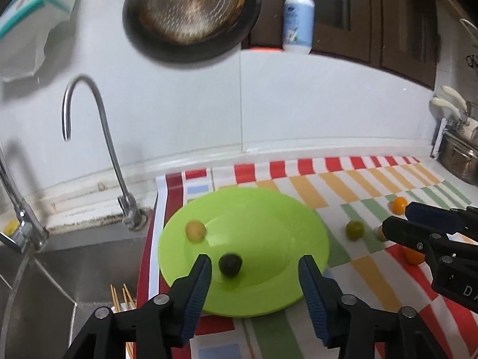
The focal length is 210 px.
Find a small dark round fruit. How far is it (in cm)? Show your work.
Location: (230, 264)
Endpoints: (218, 261), (240, 268)
Size in pixels = √((240 − 218)² + (268 − 261)²) = 23 px
Real size ≈ 2.6 cm
Depth = focal length × real size / size in pixels = 210 × 2.6 / 23 = 23.7 cm
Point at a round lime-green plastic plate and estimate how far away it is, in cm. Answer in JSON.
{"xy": [274, 219], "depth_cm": 31.0}
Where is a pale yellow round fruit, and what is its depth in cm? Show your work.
Location: (195, 231)
Endpoints: (195, 220), (195, 243)
Size in pixels = 243 − 220 = 23 px
Real size ≈ 3.0 cm
Depth = focal length × real size / size in pixels = 210 × 3.0 / 23 = 27.4 cm
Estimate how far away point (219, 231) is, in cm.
29.2
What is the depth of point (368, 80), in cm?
38.0
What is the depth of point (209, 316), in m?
0.198
